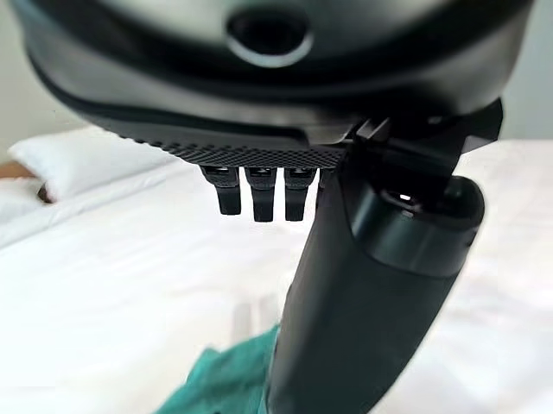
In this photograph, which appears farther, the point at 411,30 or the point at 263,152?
the point at 263,152

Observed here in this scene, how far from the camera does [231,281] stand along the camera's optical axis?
1.163 ft

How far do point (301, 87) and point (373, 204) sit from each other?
31mm

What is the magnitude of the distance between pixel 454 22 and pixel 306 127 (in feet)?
0.114

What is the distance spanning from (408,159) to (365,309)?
4.0 cm

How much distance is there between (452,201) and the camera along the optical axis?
0.064 metres

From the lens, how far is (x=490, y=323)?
25.7cm

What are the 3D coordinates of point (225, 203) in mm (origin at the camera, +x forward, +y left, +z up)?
(165, 40, 8)

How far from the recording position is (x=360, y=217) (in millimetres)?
63

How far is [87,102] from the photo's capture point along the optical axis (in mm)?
64

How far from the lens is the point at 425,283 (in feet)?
0.214

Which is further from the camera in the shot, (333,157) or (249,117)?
(333,157)

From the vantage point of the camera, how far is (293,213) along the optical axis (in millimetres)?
184

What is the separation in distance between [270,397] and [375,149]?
96 millimetres

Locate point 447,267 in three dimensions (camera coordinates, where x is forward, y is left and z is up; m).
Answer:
(0.065, -0.039, -0.013)

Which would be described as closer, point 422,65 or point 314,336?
point 422,65

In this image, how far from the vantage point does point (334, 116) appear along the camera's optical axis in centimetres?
6.2
